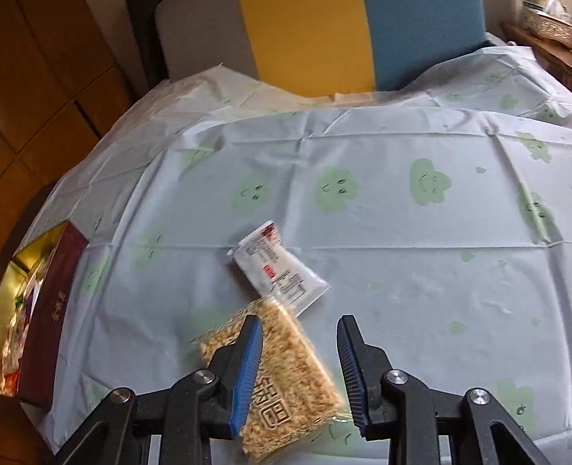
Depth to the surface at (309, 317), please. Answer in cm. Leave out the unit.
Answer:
21.1
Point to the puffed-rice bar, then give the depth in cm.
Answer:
(277, 382), 16.3 cm
